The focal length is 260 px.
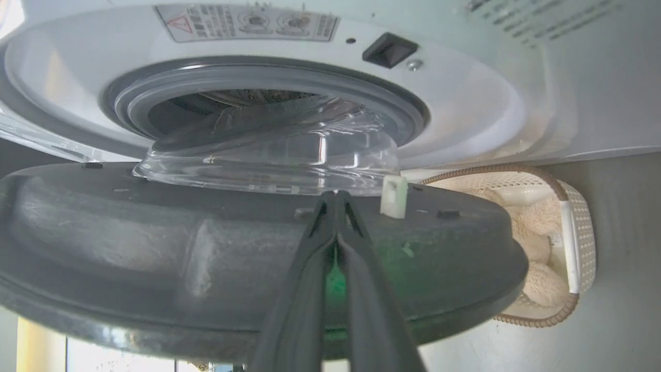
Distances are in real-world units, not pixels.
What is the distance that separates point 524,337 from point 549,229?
24.6 cm

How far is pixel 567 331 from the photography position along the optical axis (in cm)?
42.5

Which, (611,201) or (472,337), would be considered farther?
(472,337)

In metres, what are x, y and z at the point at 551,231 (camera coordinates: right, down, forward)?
(0.361, 0.079, 0.403)

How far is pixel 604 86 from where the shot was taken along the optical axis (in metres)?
0.13

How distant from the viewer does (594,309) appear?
15.59 inches

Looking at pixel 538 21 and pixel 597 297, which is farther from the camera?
pixel 597 297

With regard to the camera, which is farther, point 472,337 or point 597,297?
point 472,337

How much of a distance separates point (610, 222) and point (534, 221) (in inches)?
4.36

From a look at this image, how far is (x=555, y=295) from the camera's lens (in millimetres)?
363

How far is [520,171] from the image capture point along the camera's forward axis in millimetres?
382

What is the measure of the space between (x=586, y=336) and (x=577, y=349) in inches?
1.21

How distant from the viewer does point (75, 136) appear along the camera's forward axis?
0.832ft

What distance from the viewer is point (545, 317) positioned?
0.35m

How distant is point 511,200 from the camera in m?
0.48

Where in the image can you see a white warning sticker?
(247, 21)

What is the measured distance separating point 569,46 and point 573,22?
2.1 cm

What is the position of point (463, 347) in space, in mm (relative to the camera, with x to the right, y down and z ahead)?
(322, 398, 597)

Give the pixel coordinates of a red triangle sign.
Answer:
(179,24)
